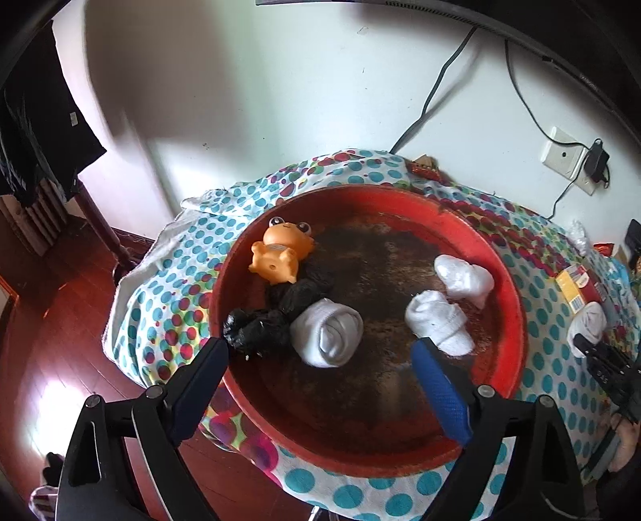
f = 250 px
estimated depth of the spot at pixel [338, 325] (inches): 7.3
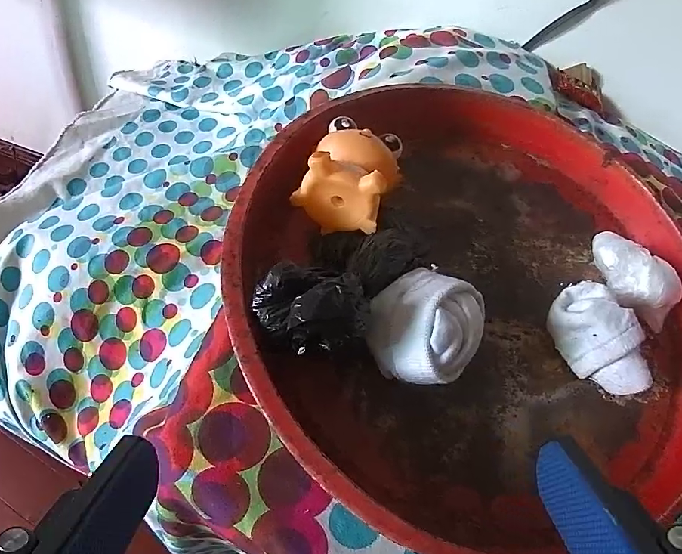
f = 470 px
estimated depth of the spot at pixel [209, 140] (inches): 20.1
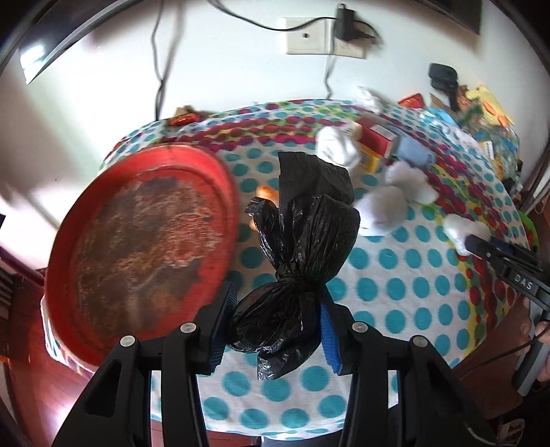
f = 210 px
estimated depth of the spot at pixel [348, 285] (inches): 7.5
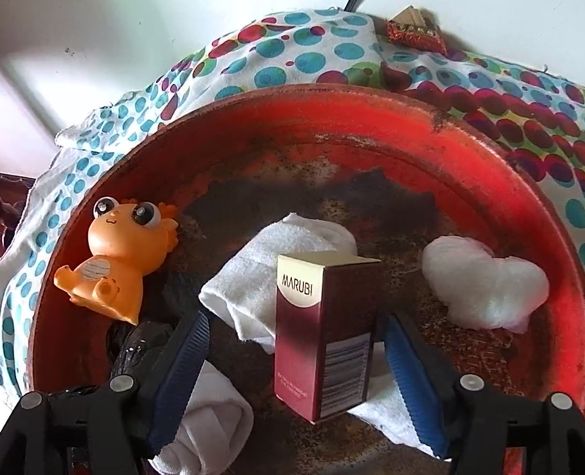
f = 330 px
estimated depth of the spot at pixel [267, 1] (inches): 11.4
